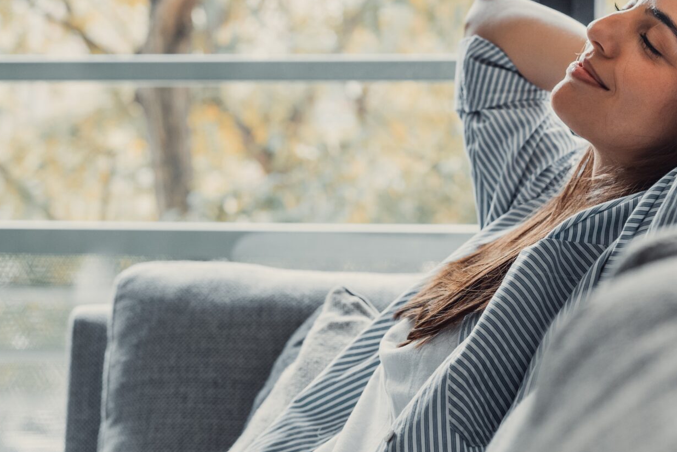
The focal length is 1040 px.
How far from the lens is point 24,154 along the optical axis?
7.69 feet

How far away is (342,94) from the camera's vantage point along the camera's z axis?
2.19 metres

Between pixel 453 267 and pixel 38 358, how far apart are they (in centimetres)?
130

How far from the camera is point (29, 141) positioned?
2.34 metres

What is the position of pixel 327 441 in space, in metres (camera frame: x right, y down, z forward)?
(-0.01, 0.25, 1.22)

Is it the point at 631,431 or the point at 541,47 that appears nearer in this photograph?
the point at 631,431

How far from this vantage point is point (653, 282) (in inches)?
16.2

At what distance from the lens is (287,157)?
230cm

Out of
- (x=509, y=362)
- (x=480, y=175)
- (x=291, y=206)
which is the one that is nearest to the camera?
(x=509, y=362)

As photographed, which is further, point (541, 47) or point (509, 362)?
point (541, 47)

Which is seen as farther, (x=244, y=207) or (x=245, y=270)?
(x=244, y=207)

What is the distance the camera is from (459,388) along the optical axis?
3.29ft

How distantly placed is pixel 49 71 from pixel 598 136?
1.43 metres

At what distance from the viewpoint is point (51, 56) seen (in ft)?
7.41

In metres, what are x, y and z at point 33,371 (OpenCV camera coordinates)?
(-0.65, 0.31, 2.28)

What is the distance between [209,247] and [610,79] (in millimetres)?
1126

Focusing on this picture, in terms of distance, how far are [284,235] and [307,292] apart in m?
0.56

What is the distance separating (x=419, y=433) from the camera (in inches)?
39.2

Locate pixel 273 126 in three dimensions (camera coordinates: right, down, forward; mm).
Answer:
(-142, -219, 2274)

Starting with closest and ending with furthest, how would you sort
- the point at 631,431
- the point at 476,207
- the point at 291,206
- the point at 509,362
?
the point at 631,431
the point at 509,362
the point at 476,207
the point at 291,206

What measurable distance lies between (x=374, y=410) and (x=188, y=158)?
1.29m

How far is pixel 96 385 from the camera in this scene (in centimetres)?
168

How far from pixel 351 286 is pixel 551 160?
1.16 feet
